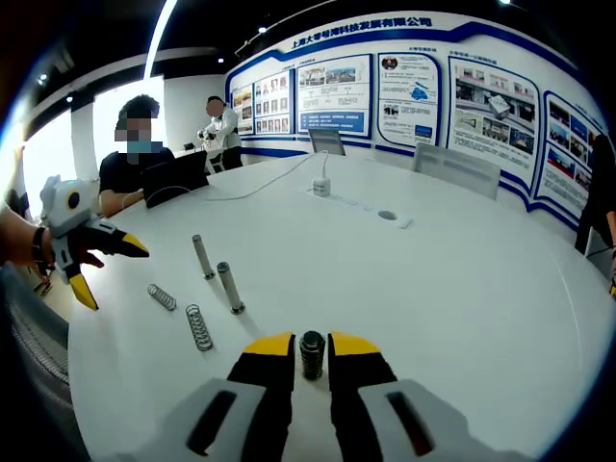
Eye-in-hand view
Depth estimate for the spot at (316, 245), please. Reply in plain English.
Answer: Approximately 1.0 ft.
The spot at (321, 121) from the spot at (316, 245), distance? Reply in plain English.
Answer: Roughly 8.2 ft.
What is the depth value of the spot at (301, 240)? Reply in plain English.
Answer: 1.0 ft or so.
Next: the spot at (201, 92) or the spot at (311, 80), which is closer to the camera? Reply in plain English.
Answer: The nearer one is the spot at (311, 80).
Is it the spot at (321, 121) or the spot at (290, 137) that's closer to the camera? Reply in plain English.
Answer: I'd say the spot at (321, 121).
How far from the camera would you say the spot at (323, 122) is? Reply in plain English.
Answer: Roughly 7.5 ft.
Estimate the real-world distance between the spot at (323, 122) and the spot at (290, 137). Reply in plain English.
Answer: Around 2.2 ft, point to point.
